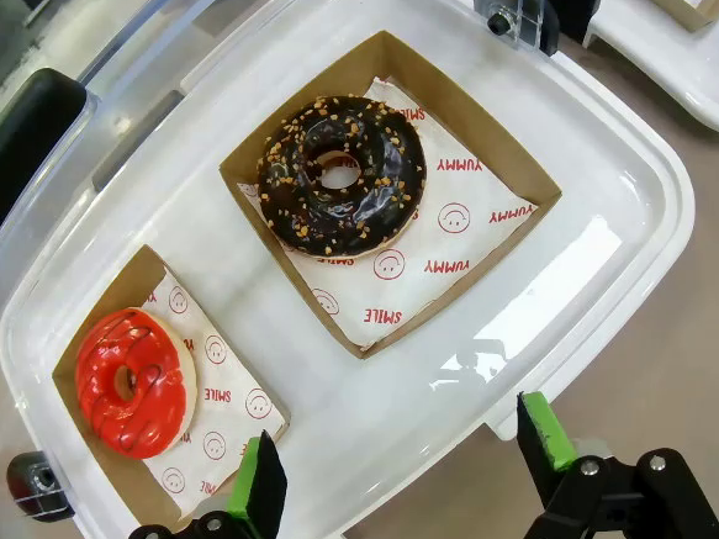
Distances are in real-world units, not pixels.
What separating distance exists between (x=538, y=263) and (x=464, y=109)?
92mm

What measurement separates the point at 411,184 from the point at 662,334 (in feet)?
0.554

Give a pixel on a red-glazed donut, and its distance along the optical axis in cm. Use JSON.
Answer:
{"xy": [130, 381], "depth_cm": 25.2}

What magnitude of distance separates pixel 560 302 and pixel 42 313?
372mm

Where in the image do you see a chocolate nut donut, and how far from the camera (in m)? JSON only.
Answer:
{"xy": [342, 176], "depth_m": 0.239}

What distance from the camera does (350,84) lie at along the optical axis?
0.821ft

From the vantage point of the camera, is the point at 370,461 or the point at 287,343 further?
the point at 287,343

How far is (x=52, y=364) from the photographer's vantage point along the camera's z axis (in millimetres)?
286

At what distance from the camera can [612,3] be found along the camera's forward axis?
223 mm

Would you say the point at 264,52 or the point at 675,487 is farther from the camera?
the point at 264,52

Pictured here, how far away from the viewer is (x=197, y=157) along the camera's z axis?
0.932 feet

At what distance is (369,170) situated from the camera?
0.222m

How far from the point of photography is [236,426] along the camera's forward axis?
0.245 meters

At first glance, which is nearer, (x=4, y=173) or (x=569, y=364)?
(x=4, y=173)

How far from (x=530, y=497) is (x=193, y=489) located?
204mm

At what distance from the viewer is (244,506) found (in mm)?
92

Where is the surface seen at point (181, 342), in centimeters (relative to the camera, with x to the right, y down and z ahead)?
(-10.5, 4.3, 24.8)

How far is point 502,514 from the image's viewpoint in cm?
21.9

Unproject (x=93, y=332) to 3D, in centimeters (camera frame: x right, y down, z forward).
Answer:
(-17.0, 4.0, 24.8)
